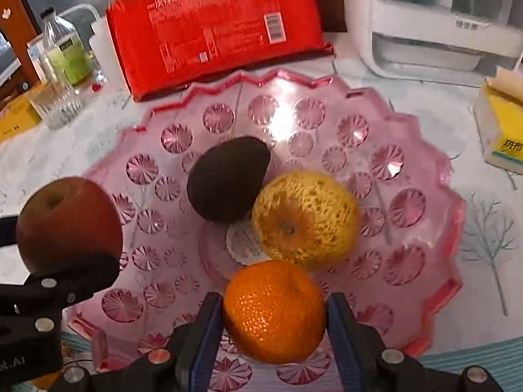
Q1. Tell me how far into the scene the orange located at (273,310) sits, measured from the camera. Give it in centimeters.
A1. Approx. 10.0 cm.

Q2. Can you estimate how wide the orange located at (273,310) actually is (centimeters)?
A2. Approx. 3.8 cm.

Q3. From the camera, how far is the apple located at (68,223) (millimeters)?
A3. Approx. 117 mm.

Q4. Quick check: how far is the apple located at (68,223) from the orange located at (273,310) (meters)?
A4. Approx. 0.105 m.

